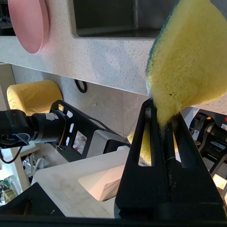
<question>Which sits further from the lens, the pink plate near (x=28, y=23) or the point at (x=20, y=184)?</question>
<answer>point at (x=20, y=184)</answer>
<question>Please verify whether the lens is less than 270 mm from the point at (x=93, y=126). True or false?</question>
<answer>false</answer>
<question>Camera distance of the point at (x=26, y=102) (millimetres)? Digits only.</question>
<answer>2228</answer>
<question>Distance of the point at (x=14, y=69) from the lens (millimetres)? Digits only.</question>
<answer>3399</answer>
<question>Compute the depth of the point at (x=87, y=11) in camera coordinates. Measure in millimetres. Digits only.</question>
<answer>499</answer>
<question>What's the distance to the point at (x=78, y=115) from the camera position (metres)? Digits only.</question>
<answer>0.624</answer>
